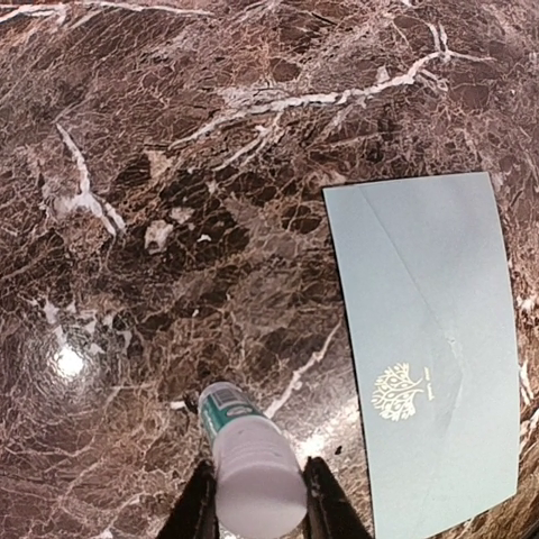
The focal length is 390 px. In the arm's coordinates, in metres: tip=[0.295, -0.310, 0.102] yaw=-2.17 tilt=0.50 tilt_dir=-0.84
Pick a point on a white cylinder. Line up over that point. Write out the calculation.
White cylinder: at (261, 493)
Spot straight below the gripper: (262, 475)
Gap right in the picture: about -0.003 m
Gap up in the picture: about 0.002 m
Picture right, in the arm's axes = (cos(yaw), sin(yaw)) = (cos(-2.17), sin(-2.17)) = (-0.564, -0.826)
Picture up, in the arm's axes = (-sin(yaw), cos(yaw)) = (0.826, -0.564)
Move = gap right * picture right + gap up * picture up = -0.003 * (-0.564, -0.826) + 0.002 * (0.826, -0.564) = (0.003, 0.001) m
New position = tip + move = (0.295, -0.310) + (0.003, 0.001) = (0.298, -0.309) m
Distance to move = sqrt(0.003^2 + 0.001^2) = 0.003 m
Already lined up (within 0.02 m)? 0.003 < 0.02, so yes
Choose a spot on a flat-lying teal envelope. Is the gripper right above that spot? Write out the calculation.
Flat-lying teal envelope: at (418, 241)
Spot straight below the gripper: (262, 475)
Gap right in the picture: about 0.095 m
Gap up in the picture: about 0.074 m
Picture right, in the arm's axes = (cos(yaw), sin(yaw)) = (cos(-2.17), sin(-2.17)) = (-0.564, -0.826)
Picture up, in the arm's axes = (-sin(yaw), cos(yaw)) = (0.826, -0.564)
Move = gap right * picture right + gap up * picture up = 0.095 * (-0.564, -0.826) + 0.074 * (0.826, -0.564) = (0.008, -0.120) m
New position = tip + move = (0.295, -0.310) + (0.008, -0.120) = (0.303, -0.430) m
Distance to move = sqrt(0.008^2 + (-0.120)^2) = 0.120 m
Lined up (within 0.02 m)? 0.120 >= 0.02, so no
